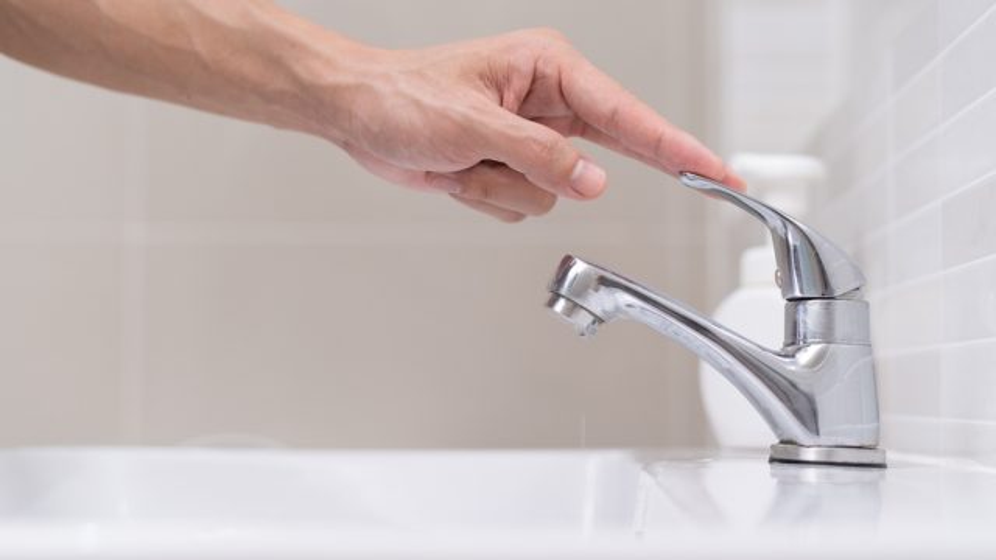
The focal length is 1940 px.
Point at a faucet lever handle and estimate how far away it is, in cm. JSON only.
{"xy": [794, 248], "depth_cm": 83.8}
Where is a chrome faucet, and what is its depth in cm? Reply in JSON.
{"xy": [768, 378], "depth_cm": 83.1}
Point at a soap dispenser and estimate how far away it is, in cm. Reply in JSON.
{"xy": [755, 294], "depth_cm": 102.2}
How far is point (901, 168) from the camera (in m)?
0.96
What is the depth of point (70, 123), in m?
1.28
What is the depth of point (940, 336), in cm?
88.8
